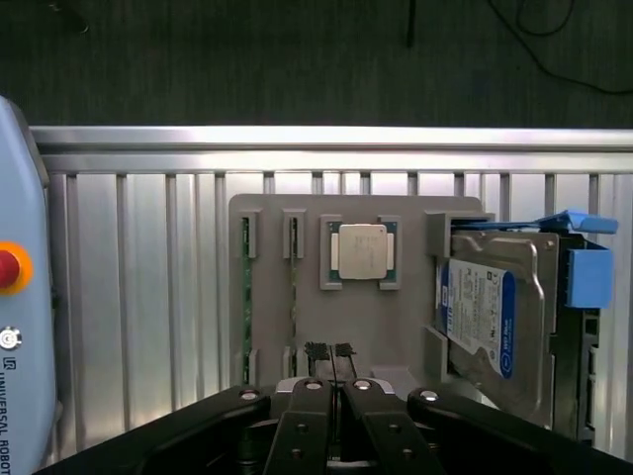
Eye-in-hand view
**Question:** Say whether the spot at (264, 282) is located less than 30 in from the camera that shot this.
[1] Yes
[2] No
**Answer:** [1]

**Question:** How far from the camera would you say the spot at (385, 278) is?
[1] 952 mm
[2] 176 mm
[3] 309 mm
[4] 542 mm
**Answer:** [3]

